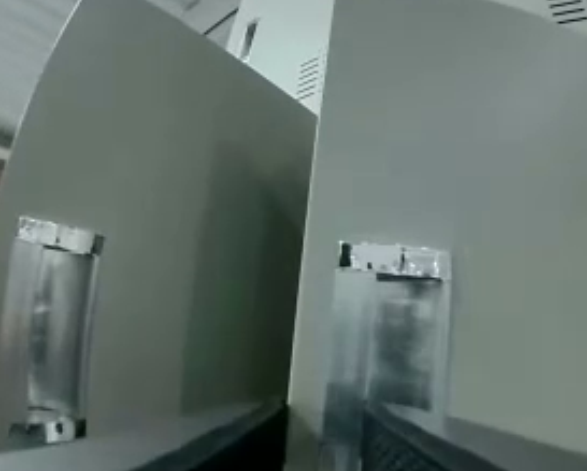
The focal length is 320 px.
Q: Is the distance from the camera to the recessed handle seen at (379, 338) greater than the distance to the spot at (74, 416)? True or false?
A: false
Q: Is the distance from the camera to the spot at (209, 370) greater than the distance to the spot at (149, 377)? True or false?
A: true
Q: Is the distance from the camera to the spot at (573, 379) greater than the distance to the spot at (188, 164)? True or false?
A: false
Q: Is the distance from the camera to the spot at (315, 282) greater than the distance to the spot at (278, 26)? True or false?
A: false
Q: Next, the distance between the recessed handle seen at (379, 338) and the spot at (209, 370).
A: roughly 13.1 cm
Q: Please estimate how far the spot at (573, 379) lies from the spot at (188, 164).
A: roughly 23.0 cm
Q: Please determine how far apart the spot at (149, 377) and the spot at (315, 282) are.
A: roughly 12.2 cm
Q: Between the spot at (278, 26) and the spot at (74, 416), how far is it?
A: roughly 54.7 cm
